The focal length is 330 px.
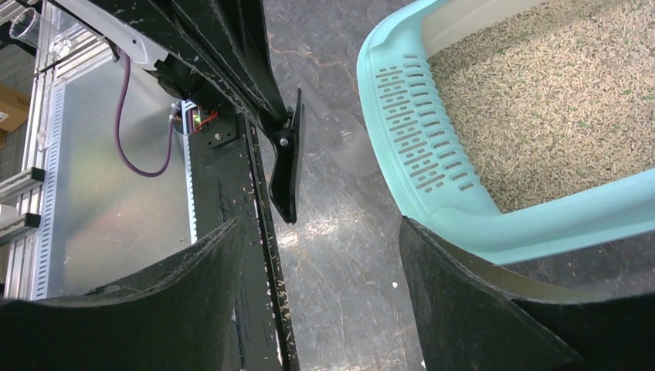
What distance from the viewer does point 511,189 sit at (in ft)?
1.307

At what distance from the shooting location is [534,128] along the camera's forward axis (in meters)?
0.401

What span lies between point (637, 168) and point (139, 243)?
715 millimetres

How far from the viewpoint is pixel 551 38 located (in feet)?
1.416

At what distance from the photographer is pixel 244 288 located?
0.490 meters

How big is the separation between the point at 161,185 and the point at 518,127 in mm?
578

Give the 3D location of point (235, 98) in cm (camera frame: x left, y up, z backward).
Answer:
(4.4, 4.2, -16.0)

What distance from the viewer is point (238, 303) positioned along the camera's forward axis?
48.7cm

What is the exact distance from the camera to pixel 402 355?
1.292ft

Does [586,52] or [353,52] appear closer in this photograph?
[586,52]

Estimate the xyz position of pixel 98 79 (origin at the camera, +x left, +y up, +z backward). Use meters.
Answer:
(0.536, 0.252, -0.776)

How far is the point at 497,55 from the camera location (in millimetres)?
452

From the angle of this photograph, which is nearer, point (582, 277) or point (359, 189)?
point (582, 277)

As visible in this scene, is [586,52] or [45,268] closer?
[586,52]

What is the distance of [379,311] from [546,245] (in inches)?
8.16

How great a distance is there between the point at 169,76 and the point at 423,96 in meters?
0.361

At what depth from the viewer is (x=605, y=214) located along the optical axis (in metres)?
0.265

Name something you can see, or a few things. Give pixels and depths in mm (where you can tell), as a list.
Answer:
- slotted grate step [418,131]: 357 mm
- clean litter [541,93]: 419 mm
- clear scoop [351,148]
